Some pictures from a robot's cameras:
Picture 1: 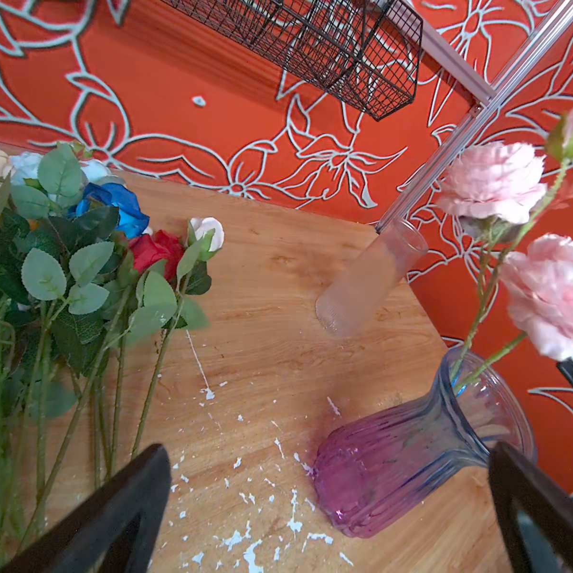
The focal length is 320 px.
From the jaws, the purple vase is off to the right as seen in the photo.
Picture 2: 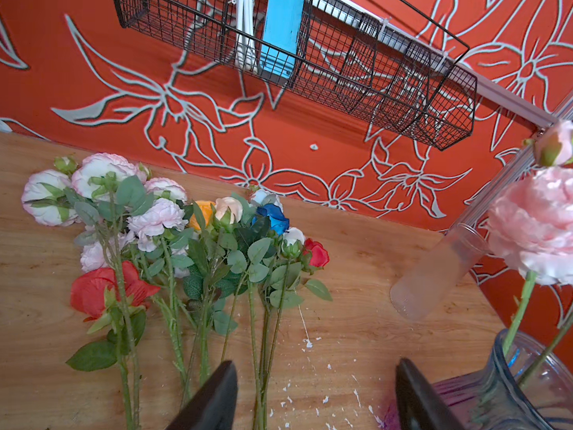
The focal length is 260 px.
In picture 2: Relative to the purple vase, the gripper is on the left.
